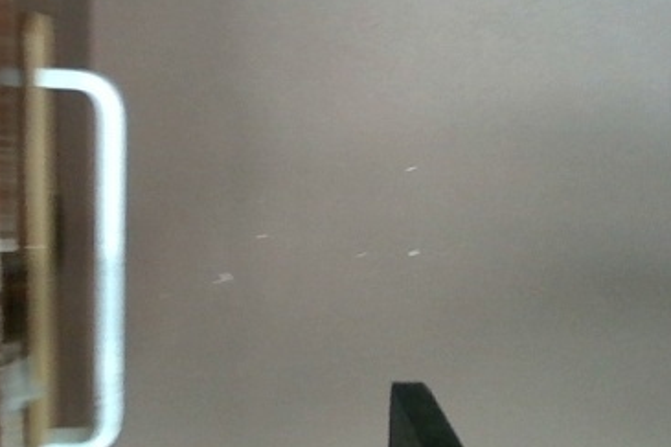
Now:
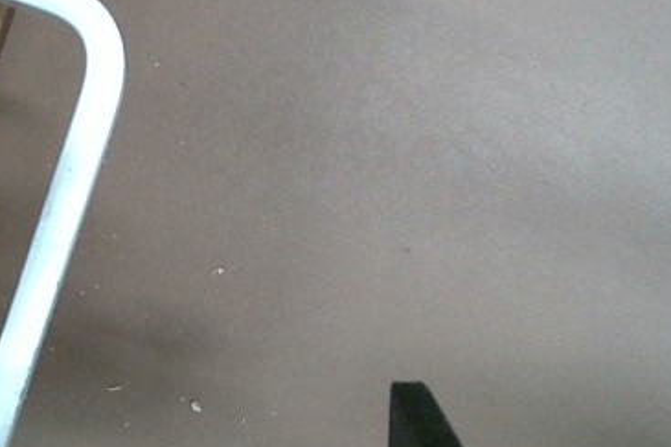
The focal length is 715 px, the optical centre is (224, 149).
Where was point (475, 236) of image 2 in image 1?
[570, 106]
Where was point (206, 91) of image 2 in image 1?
[379, 58]
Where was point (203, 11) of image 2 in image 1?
[365, 6]
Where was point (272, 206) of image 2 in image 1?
[437, 121]
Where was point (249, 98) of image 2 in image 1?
[407, 56]
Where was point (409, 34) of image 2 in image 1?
out of view
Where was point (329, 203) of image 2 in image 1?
[473, 109]
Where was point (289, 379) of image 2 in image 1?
[468, 223]
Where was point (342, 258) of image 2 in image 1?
[487, 142]
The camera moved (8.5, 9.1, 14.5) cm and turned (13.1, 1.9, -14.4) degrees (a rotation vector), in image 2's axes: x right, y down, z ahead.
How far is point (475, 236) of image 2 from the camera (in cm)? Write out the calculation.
Match in image 1: (570, 106)
Lens distortion: small
With the camera's turn undone = (570, 106) rotated by (-13.1, -1.9, 14.4) degrees = (529, 355)
Disparity in y = 355 − 236 = 119 px
Pixels from centre = 355 − 149 = 206 px
Depth = (focal length × move down − pixels from centre × move ahead) ÷ disparity = (715 × 9.1 − 206 × 14.5) ÷ 119 = (6506.5 − 2987) ÷ 119 = 3519.5 ÷ 119 = 29.6 cm
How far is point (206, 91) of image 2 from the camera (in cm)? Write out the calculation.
Match in image 1: (379, 58)
Lens distortion: small
With the camera's turn undone = (379, 58) rotated by (-13.1, -1.9, 14.4) degrees = (352, 259)
Disparity in y = 259 − 91 = 168 px
Pixels from centre = 259 − 149 = 110 px
Depth = (focal length × move down − pixels from centre × move ahead) ÷ disparity = (715 × 9.1 − 110 × 14.5) ÷ 168 = (6506.5 − 1595) ÷ 168 = 4911.5 ÷ 168 = 29.2 cm
